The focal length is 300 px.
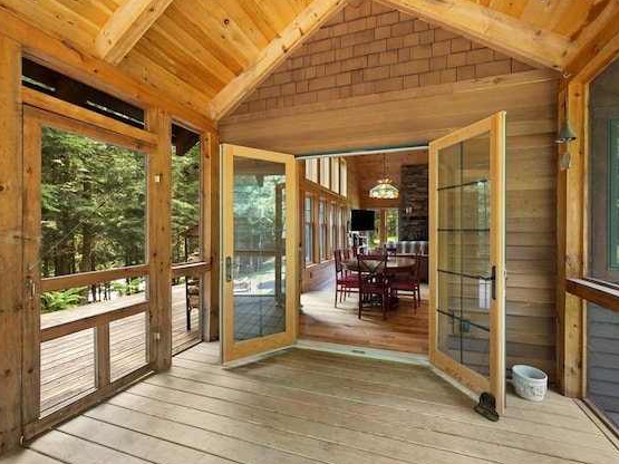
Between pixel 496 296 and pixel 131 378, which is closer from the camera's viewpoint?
pixel 496 296

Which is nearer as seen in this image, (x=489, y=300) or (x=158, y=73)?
(x=489, y=300)

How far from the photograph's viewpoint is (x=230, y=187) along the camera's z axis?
3067 millimetres

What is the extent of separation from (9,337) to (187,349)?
5.69 ft

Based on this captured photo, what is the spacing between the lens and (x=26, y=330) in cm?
204

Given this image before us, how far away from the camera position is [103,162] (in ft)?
8.75

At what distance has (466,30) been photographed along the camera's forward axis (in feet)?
8.28

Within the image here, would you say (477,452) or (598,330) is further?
(598,330)

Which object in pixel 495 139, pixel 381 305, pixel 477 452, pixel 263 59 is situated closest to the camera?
pixel 477 452

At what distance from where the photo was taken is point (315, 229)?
713 cm

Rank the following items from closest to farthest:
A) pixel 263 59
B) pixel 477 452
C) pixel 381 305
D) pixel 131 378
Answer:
pixel 477 452 < pixel 131 378 < pixel 263 59 < pixel 381 305

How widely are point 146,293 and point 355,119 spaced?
2680mm

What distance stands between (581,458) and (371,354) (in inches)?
70.7

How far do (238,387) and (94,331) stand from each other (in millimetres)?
1233

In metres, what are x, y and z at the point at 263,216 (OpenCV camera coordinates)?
(-0.50, -0.17, 3.37)

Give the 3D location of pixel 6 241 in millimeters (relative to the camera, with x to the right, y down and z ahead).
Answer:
(-1817, 58, 1924)

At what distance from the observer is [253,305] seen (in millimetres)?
3305

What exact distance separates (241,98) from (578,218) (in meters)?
3.51

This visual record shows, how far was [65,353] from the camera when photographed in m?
2.99

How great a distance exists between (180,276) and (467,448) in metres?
2.93

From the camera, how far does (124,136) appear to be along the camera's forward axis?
8.58 feet

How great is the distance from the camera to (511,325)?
260 centimetres

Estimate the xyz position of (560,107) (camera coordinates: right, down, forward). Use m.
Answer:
(2.09, -1.03, 2.36)
